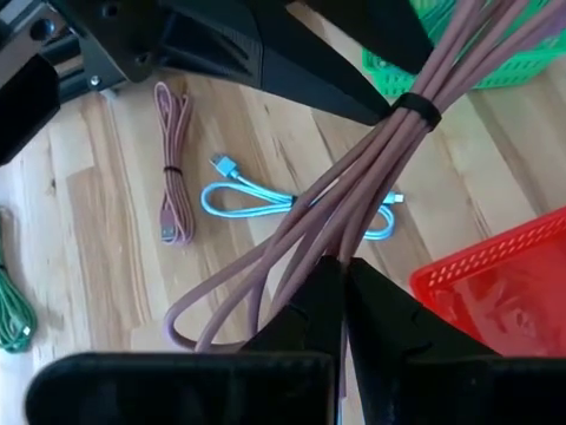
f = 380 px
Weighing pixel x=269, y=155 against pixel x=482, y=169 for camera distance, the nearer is pixel x=482, y=169.
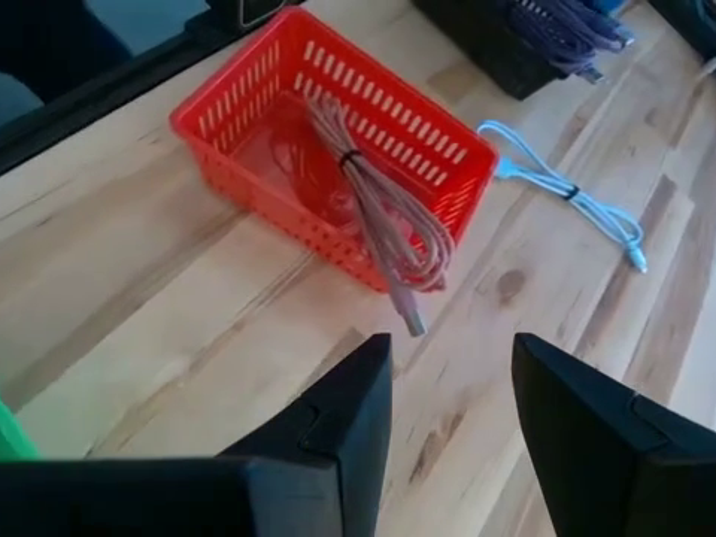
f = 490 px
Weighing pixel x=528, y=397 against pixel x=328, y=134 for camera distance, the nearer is pixel x=528, y=397.
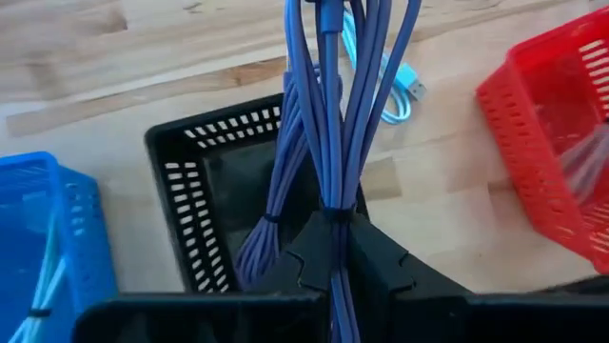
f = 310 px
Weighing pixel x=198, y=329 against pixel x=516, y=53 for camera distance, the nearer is pixel x=198, y=329.
